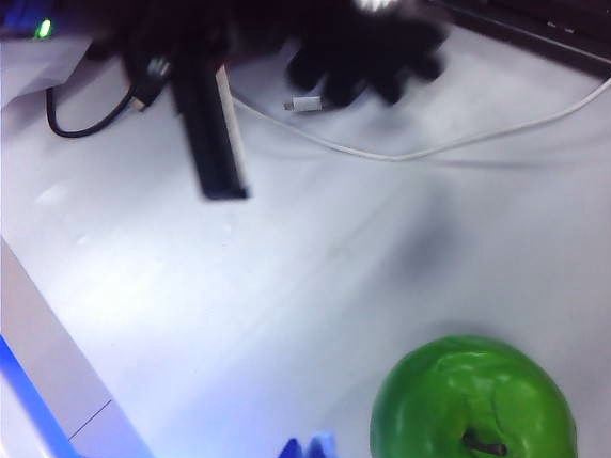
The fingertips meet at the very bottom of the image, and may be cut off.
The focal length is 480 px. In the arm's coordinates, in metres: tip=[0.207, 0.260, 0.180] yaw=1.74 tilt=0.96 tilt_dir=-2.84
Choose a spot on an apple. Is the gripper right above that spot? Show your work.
Apple: pixel (473, 432)
Going straight down, the gripper lands at: (374, 451)
Offset right in the picture ≈ 0.038 m
Offset up in the picture ≈ 0.008 m
Picture right, in the arm's axes = (cos(yaw), sin(yaw)) = (cos(1.74), sin(1.74)) = (-0.168, 0.986)
Picture up, in the arm's axes = (-sin(yaw), cos(yaw)) = (-0.986, -0.168)
Move = offset right * picture right + offset up * picture up = 0.038 * (-0.168, 0.986) + 0.008 * (-0.986, -0.168) = (-0.014, 0.036) m
New position = tip + move = (0.207, 0.260) + (-0.014, 0.036) = (0.193, 0.296) m
Length of the move = sqrt((-0.014)^2 + 0.036^2) = 0.039 m
Lined up (within 0.02 m)? 0.039 >= 0.02, so no
